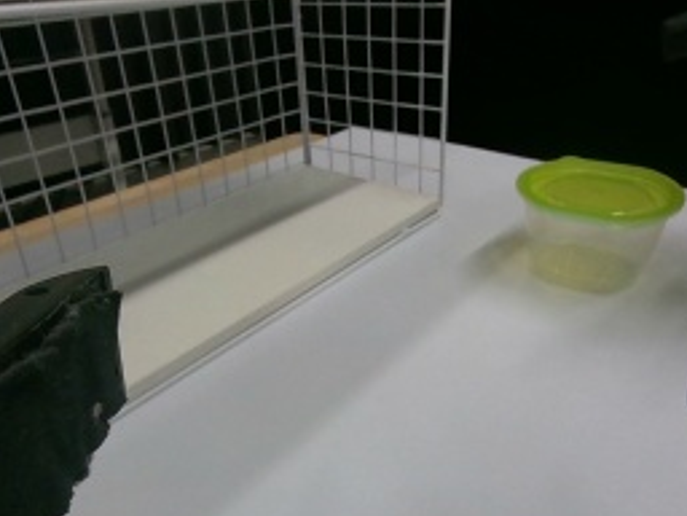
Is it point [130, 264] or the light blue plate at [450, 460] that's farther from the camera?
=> No light blue plate visible
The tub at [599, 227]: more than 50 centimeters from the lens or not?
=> No
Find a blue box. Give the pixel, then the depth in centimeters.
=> No blue box in view
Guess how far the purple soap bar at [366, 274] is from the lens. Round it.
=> Not in the image
